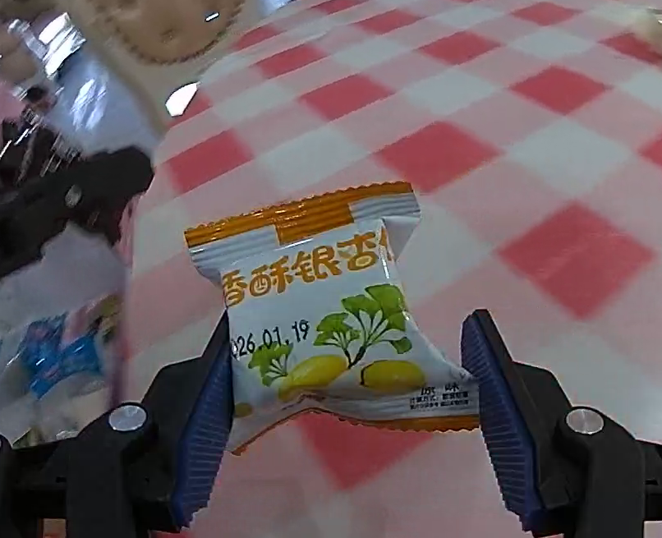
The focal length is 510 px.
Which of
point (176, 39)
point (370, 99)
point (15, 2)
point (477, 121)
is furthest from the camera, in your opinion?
point (15, 2)

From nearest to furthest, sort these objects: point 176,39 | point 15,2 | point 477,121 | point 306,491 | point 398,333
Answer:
point 398,333 → point 306,491 → point 477,121 → point 176,39 → point 15,2

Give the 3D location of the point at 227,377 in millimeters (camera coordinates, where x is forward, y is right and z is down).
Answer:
(104, -22, 23)

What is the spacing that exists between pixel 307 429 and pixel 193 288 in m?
0.106

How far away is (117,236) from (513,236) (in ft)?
0.574

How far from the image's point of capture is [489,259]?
0.224 metres

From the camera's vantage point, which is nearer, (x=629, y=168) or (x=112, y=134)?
(x=629, y=168)

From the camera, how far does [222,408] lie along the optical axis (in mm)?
99

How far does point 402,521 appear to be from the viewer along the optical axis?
155 millimetres

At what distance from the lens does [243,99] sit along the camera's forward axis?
40.2 centimetres

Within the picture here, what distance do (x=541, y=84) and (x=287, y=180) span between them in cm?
19.1

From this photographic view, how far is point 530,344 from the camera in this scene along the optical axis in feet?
0.618

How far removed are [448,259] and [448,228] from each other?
2.0 cm

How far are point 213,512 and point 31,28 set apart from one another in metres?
4.135

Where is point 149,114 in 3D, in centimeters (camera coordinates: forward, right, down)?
(104.1, -40.8, -33.3)

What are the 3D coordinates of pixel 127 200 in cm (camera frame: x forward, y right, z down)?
(17.8, -7.6, -2.4)

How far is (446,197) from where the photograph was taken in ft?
0.854

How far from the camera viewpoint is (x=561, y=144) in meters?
0.267

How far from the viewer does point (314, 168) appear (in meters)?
0.306

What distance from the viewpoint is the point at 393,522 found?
15.5 cm

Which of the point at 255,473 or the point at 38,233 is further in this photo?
the point at 255,473

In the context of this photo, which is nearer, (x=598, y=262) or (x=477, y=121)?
(x=598, y=262)
